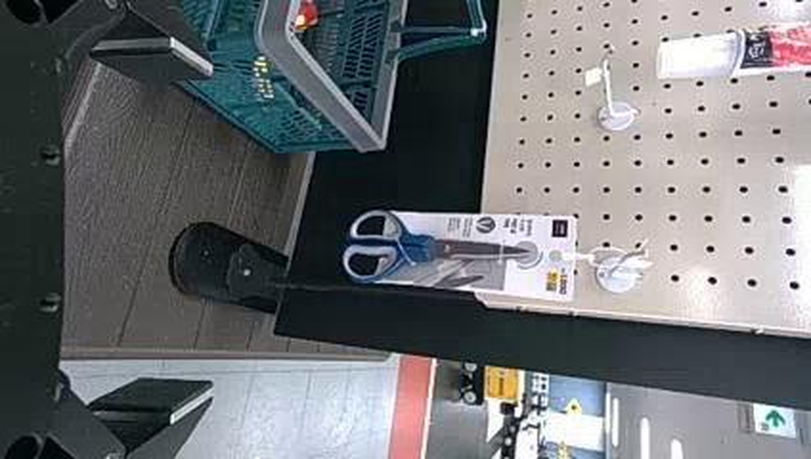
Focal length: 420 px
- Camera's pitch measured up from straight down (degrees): 69
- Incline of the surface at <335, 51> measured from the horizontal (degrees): 88
